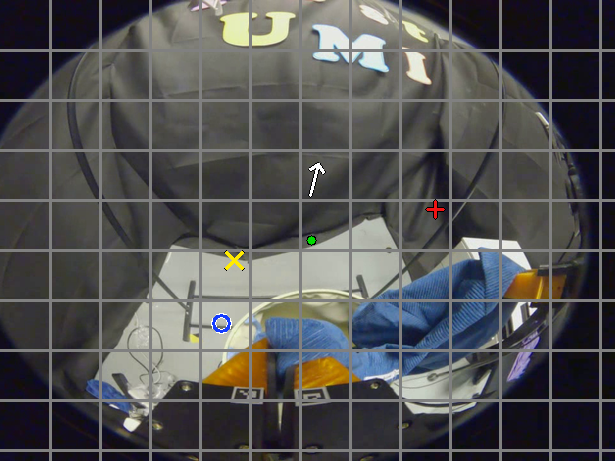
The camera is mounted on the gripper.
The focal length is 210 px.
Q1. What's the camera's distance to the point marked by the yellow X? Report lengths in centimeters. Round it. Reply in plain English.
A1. Depth: 87 cm.

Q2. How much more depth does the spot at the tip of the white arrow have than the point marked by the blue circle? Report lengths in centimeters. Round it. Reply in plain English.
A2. It's 16 cm deeper.

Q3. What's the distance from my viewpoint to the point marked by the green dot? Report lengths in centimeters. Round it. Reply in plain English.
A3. I'd estimate 103 cm.

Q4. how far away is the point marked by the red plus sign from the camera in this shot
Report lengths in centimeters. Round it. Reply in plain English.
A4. It's 105 cm away.

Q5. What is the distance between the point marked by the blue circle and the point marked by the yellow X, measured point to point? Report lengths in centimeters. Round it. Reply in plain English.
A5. The distance is about 33 cm.

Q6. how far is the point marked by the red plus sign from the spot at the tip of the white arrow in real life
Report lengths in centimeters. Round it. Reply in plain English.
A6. Straight line: 78 cm.

